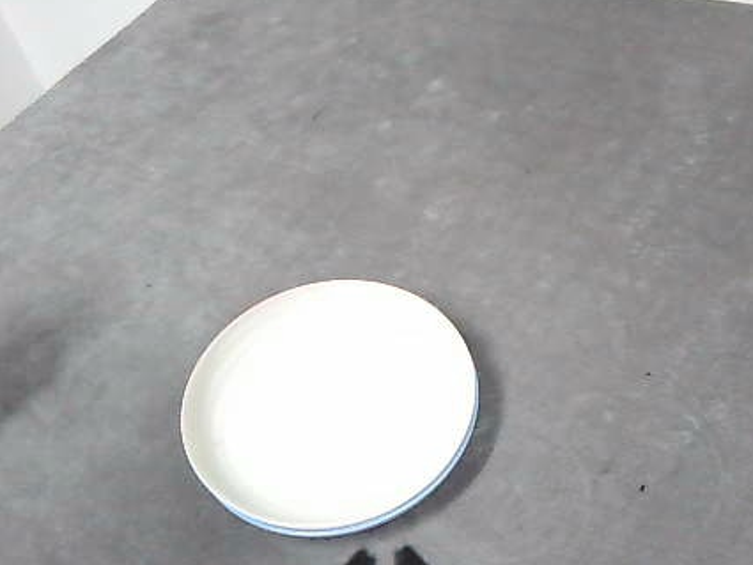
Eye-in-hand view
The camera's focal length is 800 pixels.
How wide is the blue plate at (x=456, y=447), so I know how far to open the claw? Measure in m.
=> 0.209
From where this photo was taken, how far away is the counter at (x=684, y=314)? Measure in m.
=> 0.556
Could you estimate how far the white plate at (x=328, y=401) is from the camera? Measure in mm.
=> 560
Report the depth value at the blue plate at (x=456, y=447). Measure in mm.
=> 512
